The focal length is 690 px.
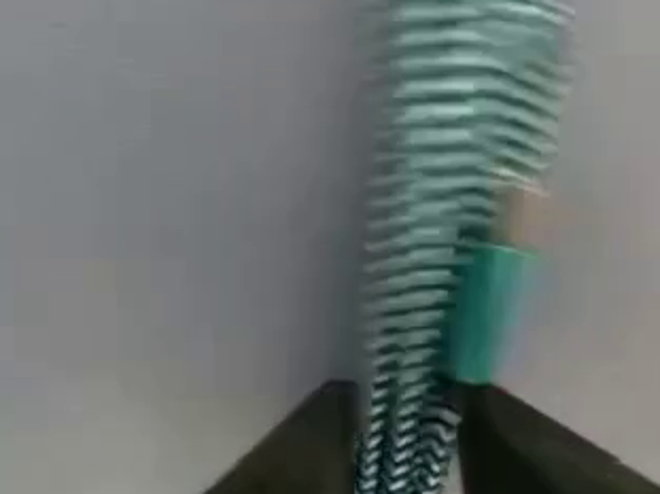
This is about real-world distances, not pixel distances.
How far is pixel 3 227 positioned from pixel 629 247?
0.093 meters

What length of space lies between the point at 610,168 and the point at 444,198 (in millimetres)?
28

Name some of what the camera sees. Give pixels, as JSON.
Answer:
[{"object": "teal cable", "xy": [438, 261]}]

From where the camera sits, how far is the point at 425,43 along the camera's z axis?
8.9 centimetres

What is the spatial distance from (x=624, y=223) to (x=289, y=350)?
0.055 m

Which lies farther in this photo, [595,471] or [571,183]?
[571,183]

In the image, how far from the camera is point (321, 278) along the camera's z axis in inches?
4.12

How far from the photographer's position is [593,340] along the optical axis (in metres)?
0.107

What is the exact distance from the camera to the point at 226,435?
111 millimetres

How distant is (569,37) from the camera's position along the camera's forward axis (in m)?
0.095

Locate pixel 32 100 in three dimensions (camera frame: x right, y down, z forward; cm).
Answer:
(-4.1, -2.0, 9.7)

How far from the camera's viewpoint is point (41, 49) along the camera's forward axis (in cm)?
9.5

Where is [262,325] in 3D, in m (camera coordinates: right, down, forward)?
(-0.010, 0.012, 0.106)

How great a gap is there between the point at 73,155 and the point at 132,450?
0.048 m

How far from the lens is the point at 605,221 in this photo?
10.2 centimetres

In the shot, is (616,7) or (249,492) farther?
(616,7)

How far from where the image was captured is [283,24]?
95mm
